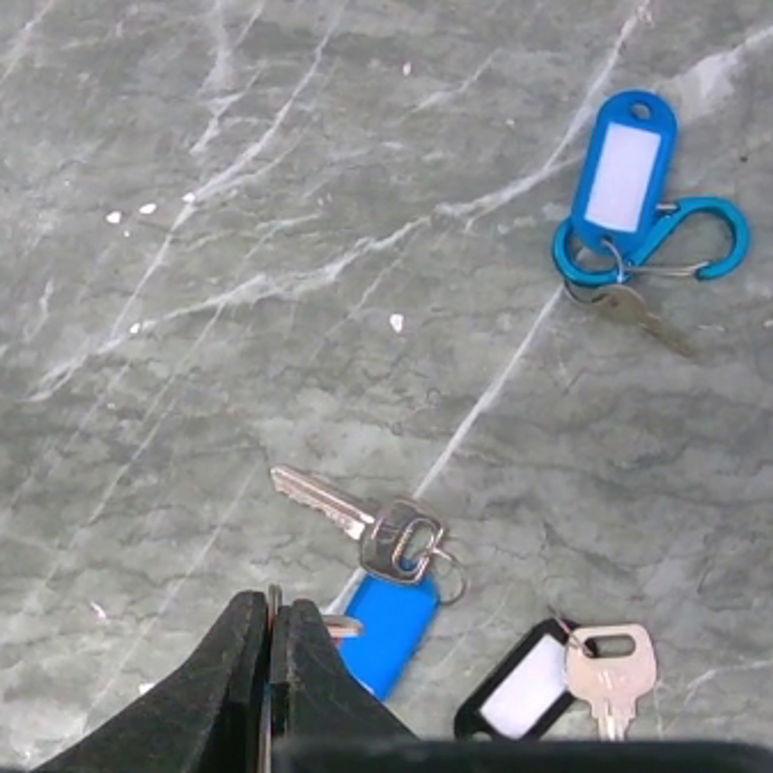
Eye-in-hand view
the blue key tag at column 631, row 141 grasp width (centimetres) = 2.2
